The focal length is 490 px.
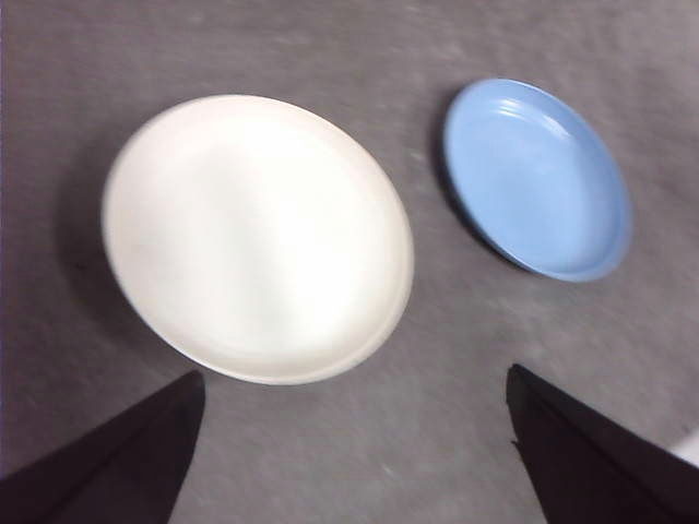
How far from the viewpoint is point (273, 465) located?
30.5 cm

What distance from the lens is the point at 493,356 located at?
398 millimetres

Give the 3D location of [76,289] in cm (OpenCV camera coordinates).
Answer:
(-16.6, 1.6, 29.4)

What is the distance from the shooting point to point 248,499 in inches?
11.52

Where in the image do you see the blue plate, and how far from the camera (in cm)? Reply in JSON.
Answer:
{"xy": [535, 178], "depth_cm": 48.4}

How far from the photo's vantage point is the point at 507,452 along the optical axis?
0.37m

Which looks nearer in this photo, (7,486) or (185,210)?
(7,486)

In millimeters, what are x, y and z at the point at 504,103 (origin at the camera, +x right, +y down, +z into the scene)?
(145, -159, 494)

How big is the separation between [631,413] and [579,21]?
0.47 m

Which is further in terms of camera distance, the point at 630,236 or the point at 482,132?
the point at 630,236

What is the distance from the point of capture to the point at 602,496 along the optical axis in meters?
0.08

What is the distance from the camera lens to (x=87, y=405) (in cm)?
27.7

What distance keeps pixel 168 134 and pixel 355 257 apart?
15.1 centimetres

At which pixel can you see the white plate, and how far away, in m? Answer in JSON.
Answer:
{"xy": [257, 234], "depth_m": 0.346}

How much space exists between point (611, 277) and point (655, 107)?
28.0 centimetres

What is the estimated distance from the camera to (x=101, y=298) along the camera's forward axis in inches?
11.73

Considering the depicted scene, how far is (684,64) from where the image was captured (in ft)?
2.27

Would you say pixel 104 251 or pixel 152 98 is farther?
pixel 152 98

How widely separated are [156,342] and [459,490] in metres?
0.23
